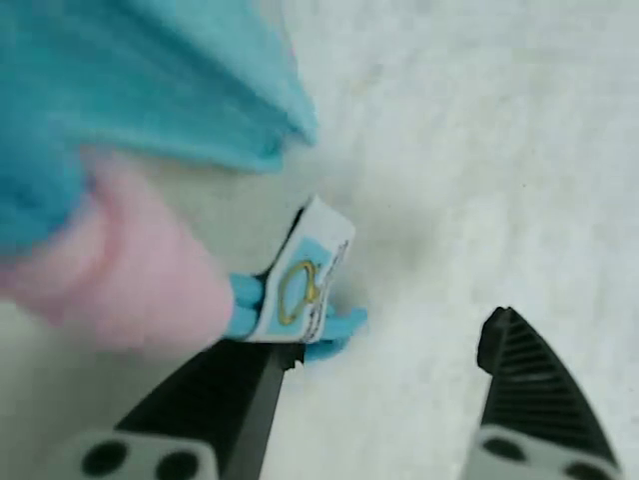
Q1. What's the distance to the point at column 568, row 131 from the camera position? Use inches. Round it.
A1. 8 inches

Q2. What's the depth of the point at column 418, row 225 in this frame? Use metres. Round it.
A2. 0.19 metres

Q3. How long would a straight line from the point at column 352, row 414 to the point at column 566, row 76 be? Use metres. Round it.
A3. 0.18 metres

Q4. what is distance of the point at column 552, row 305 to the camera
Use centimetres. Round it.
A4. 19 centimetres

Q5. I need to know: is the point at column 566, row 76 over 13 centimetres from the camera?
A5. yes

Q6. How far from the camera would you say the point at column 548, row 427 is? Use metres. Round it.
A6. 0.08 metres

